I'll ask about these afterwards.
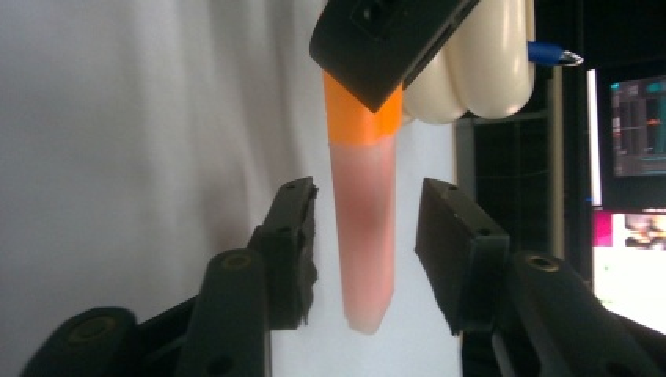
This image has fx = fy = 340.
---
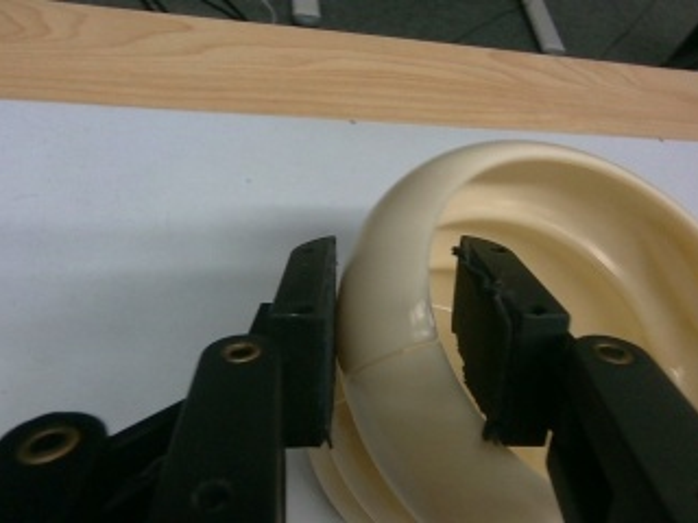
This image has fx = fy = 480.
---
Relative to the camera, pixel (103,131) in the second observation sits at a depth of 20.6 centimetres.
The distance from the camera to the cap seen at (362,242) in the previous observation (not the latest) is 11.1 centimetres.
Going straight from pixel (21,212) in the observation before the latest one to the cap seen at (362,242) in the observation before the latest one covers 9.1 centimetres.
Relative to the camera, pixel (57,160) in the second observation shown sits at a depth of 19.5 centimetres.
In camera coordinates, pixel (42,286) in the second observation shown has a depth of 17.0 centimetres.
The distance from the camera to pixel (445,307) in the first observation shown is 8.3 centimetres.
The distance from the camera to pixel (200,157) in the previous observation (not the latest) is 12.7 centimetres.
